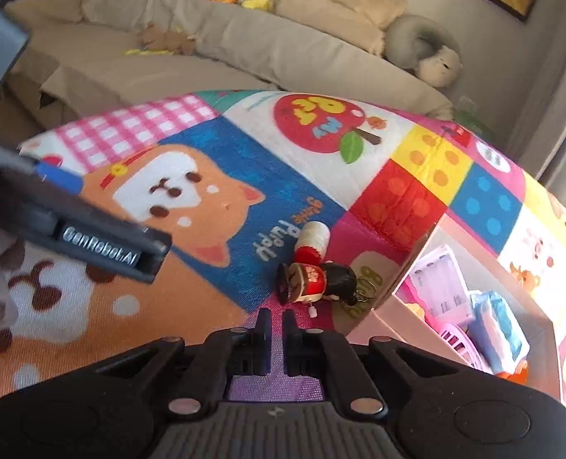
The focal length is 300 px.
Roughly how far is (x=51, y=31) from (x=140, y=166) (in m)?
1.747

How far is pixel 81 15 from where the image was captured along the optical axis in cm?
133.6

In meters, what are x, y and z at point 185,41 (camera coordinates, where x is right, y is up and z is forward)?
(-0.418, 0.831, 1.116)

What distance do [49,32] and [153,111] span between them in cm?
162.2

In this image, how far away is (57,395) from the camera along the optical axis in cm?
4.7

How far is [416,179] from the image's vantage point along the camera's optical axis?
1.227ft

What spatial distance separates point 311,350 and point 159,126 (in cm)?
32.2

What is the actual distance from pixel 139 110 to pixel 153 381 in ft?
1.181

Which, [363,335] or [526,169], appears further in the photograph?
[526,169]

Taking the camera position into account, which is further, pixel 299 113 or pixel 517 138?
pixel 517 138

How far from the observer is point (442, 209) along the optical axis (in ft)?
1.195

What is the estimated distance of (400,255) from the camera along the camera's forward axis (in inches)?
13.63

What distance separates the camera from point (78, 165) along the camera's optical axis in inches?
9.81

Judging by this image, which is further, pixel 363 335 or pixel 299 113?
pixel 299 113

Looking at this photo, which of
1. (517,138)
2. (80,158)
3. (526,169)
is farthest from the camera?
(517,138)

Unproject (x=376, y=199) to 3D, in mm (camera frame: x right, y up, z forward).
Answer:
(116, 38, 368)

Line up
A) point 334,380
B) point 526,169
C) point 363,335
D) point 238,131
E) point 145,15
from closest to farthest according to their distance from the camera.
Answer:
point 334,380, point 363,335, point 238,131, point 526,169, point 145,15

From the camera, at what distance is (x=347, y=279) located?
0.781ft

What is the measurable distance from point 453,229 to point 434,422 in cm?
31.3

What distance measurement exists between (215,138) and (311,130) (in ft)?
0.404

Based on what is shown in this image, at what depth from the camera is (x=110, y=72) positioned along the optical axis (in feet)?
2.450

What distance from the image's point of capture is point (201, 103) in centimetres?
38.2

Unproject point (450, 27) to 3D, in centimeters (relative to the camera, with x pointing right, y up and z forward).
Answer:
(68.0, 82.3, 90.8)
